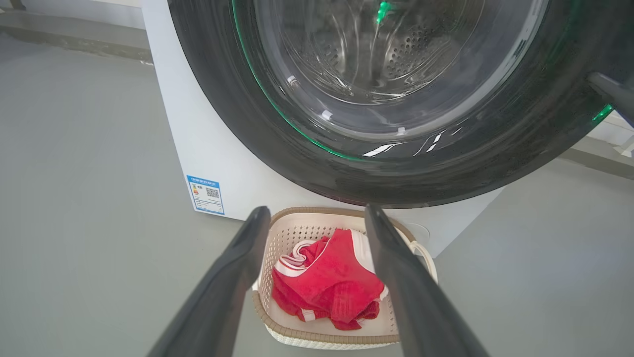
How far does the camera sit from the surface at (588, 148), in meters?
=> 1.089 meters
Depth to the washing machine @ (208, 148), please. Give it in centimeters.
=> 44.4 centimeters
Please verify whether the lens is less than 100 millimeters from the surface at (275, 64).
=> no
